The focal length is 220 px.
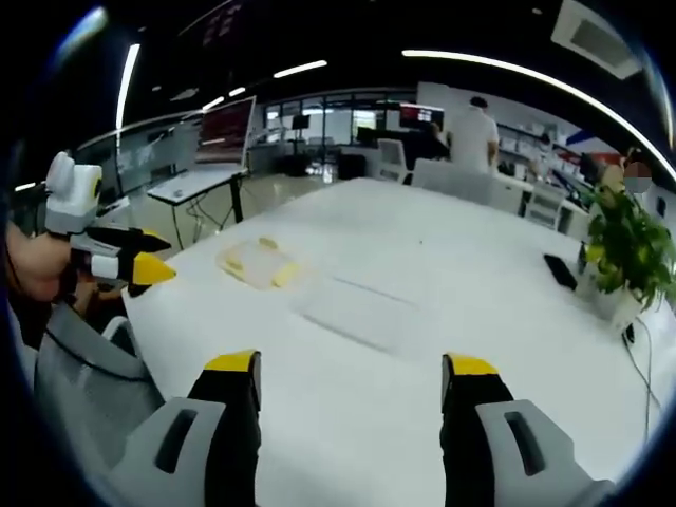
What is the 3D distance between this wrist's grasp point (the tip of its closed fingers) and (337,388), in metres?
0.14

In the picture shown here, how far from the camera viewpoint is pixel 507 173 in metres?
4.01

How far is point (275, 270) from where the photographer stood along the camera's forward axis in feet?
1.37

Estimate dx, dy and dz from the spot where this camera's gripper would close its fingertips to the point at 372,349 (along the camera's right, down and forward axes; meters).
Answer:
(0.022, 0.066, 0.148)

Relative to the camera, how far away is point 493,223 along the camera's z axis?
707 millimetres

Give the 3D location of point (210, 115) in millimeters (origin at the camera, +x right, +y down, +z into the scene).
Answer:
(-524, -543, 616)

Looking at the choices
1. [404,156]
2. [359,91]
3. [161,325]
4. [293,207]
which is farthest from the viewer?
[359,91]

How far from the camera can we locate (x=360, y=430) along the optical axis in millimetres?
180

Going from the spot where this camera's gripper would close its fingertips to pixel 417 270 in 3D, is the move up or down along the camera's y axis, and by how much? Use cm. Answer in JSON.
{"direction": "up", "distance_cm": 2.7}

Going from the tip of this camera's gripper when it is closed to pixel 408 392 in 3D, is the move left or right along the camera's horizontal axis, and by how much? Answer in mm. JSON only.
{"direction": "right", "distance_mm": 60}

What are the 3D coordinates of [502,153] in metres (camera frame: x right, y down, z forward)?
(3.642, -2.423, 3.927)

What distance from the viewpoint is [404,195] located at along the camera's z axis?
0.90 metres

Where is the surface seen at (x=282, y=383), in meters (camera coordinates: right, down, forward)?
(-0.075, 0.149, 0.225)

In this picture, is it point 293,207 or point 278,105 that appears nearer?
point 293,207

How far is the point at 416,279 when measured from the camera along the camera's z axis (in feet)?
1.34

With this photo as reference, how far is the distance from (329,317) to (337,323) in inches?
0.69

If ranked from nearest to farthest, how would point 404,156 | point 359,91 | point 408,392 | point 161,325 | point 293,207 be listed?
point 408,392, point 161,325, point 293,207, point 404,156, point 359,91

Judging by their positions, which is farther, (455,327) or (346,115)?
(346,115)

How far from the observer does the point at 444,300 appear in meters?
0.36

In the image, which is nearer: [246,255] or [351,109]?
[246,255]

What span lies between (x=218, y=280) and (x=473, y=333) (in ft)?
1.51

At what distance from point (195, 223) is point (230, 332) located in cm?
79.1

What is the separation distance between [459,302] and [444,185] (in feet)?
2.80

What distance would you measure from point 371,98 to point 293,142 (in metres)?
2.15

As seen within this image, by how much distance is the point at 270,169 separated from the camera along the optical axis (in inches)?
180.17

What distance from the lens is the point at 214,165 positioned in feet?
2.10

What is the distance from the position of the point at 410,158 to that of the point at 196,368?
2671 mm
